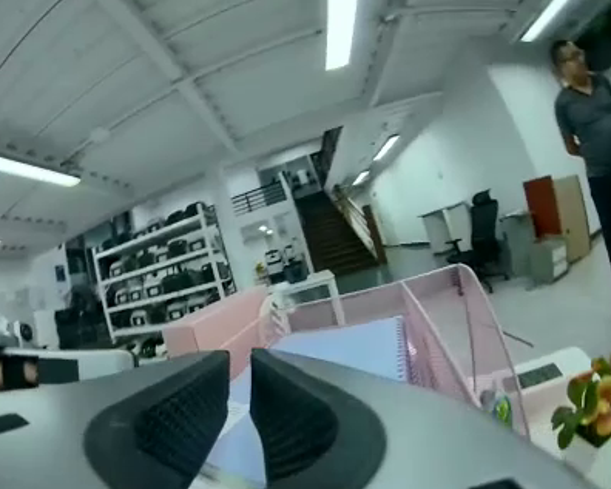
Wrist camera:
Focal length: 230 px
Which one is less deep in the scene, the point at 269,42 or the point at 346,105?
the point at 269,42
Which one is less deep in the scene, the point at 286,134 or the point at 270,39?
the point at 270,39
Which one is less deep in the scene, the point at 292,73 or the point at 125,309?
the point at 292,73
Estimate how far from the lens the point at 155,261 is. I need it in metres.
~2.88 meters
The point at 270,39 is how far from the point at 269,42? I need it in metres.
~0.03 meters
